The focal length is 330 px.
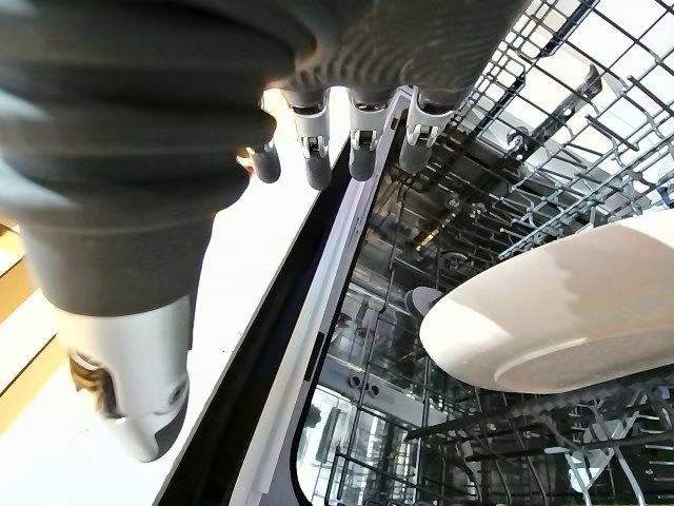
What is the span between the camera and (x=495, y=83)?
47.1 cm

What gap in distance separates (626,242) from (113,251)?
14.9 cm

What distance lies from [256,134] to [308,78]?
0.02 meters

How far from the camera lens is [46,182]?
1.86 inches

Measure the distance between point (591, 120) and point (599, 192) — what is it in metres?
0.11

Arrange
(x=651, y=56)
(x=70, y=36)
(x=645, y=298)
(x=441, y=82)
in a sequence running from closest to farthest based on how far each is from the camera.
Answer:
(x=70, y=36), (x=441, y=82), (x=645, y=298), (x=651, y=56)

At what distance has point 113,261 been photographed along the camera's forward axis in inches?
2.17

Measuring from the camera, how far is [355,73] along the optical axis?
0.08 metres

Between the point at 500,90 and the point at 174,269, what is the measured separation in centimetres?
56.3

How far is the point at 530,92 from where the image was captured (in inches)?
18.50

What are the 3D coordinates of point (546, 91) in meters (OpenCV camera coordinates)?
(0.314, -0.249, 0.465)

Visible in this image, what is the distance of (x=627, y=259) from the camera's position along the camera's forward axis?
0.375 ft

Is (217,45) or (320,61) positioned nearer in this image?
(217,45)

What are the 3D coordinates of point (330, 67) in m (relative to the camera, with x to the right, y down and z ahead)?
(0.002, -0.044, 0.073)

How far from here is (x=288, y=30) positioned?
0.06 metres

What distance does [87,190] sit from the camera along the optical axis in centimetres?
4.8

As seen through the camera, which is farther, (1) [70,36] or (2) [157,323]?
(2) [157,323]

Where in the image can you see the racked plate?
(569, 315)
